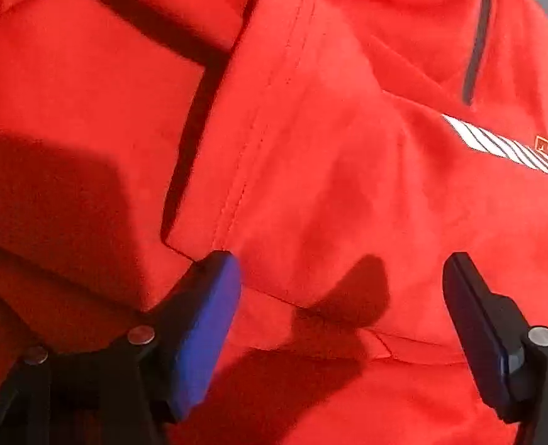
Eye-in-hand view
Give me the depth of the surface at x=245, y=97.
around 4.6 in

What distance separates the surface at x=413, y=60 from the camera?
around 7.3 in

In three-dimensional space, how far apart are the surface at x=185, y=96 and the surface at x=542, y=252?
around 8.0 in

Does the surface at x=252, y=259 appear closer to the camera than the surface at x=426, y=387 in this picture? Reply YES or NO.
YES

